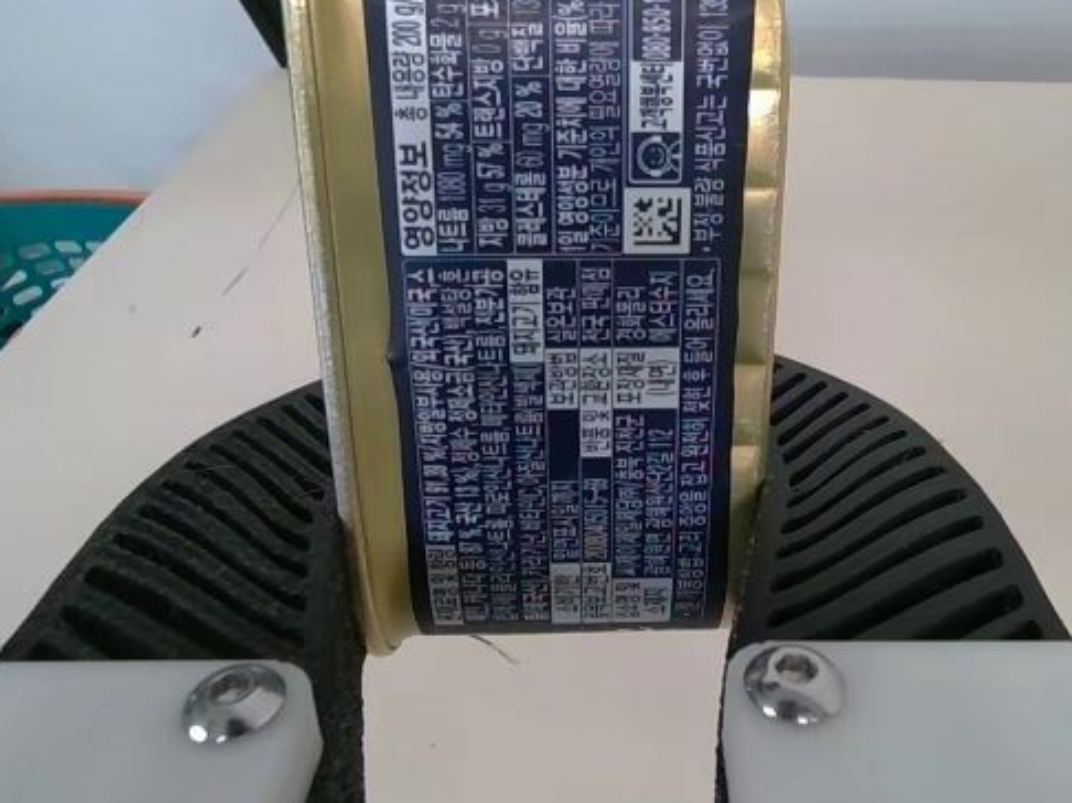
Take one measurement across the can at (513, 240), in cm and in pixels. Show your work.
Real span ~ 4.5 cm
Endpoints: (312, 252), (779, 226)
Span in pixels = sqrt((779 - 312)**2 + (252 - 226)**2) = 468 px
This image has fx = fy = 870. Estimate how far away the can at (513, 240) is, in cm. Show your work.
Distance from the camera = focal length * real span / span in pixels = 870 * 4.5 / 468 = 8.4 cm
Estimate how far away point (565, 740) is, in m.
0.27
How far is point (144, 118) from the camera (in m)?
0.73
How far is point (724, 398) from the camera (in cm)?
9.0
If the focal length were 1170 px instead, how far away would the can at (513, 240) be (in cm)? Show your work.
Distance from the camera = focal length * real span / span in pixels = 1170 * 4.5 / 468 = 11.2 cm
